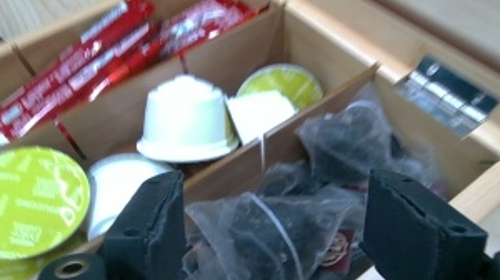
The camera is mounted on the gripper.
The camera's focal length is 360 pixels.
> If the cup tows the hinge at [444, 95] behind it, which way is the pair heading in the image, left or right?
left
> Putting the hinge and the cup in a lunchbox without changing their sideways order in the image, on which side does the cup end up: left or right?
left
